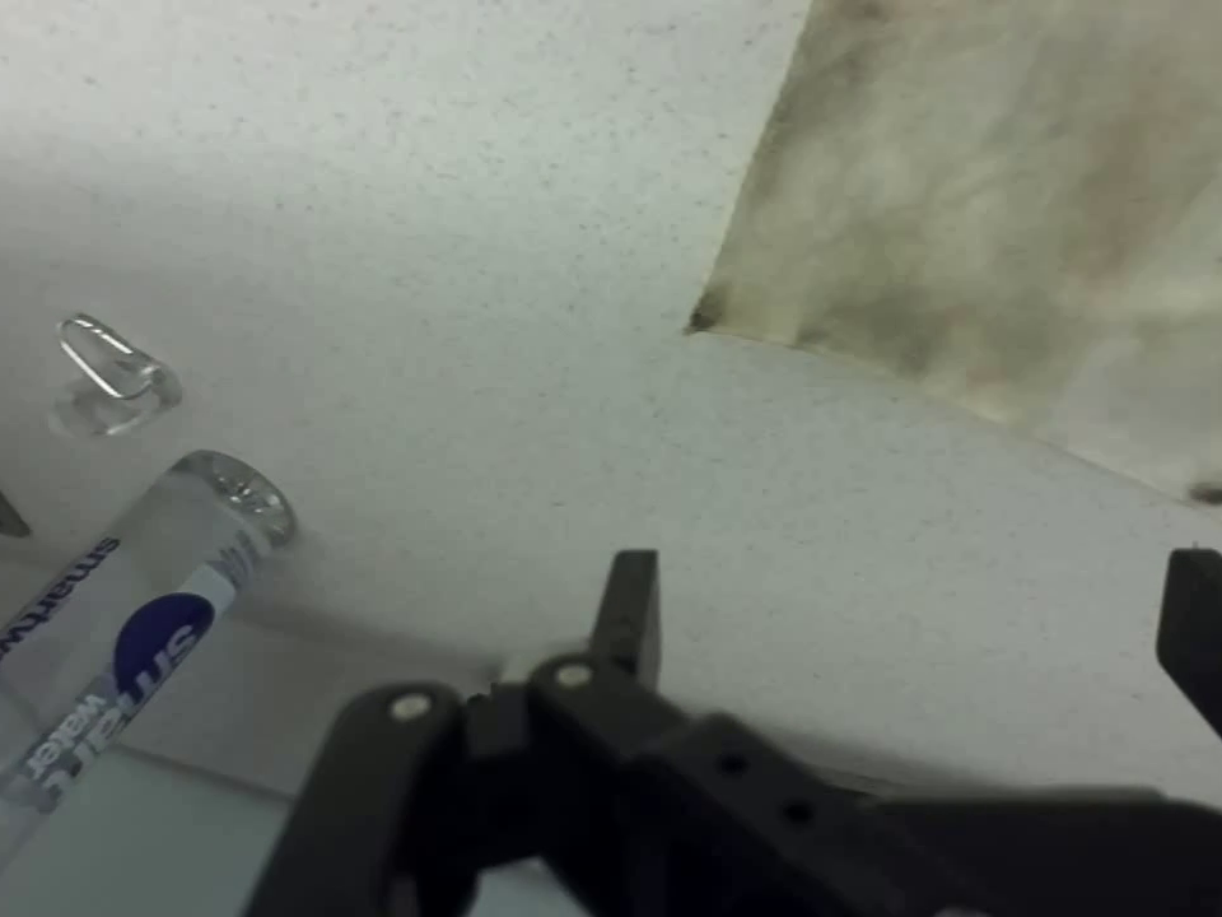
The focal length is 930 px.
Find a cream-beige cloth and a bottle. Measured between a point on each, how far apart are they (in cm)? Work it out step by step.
Cream-beige cloth: pixel (1148, 218), depth: about 28.2 cm
Bottle: pixel (40, 702), depth: about 42.3 cm
Difference in the image plane: about 47.4 cm
Depth difference = 42.3 - 28.2 = 14.1 cm
Distance = sqrt(difference in the image plane^2 + depth difference^2) = sqrt(47.4^2 + 14.1^2) = 49.5 cm
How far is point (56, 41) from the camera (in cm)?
36.7
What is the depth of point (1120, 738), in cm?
46.1
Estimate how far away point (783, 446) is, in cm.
39.6
